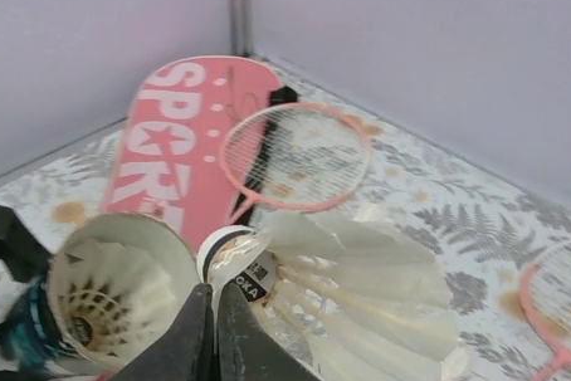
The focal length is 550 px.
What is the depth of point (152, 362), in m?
0.090
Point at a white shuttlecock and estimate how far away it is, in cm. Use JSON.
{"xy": [123, 278], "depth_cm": 23.6}
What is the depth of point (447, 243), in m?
0.661
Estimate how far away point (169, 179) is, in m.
0.745
